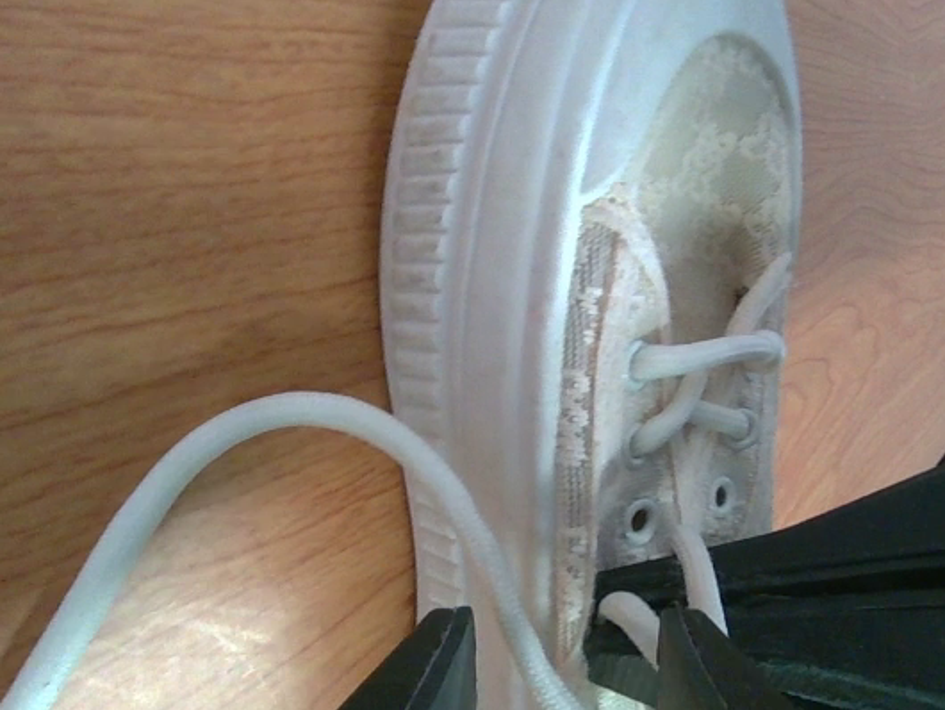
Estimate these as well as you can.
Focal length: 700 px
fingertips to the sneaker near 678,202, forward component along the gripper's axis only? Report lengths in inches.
Approximately 3.0 inches

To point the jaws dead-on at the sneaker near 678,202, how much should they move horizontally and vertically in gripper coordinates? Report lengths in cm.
Right: 2.3 centimeters; up: 4.8 centimeters

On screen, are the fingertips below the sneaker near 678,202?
Yes

